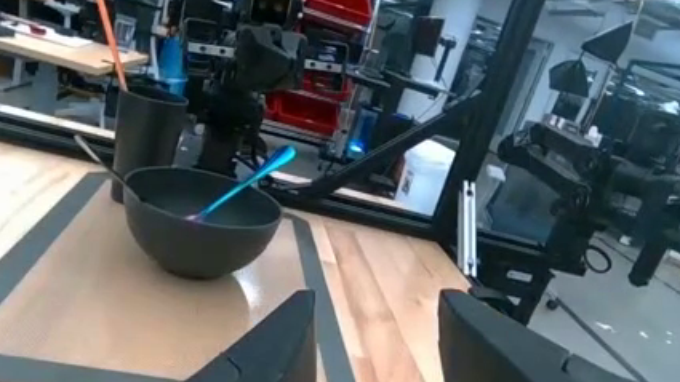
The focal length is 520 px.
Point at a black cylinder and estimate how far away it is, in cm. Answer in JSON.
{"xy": [149, 107], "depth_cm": 55.6}
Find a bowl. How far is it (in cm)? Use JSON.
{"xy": [204, 248], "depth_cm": 44.1}
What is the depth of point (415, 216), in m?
0.855
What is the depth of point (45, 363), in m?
0.335
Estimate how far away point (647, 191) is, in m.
0.767
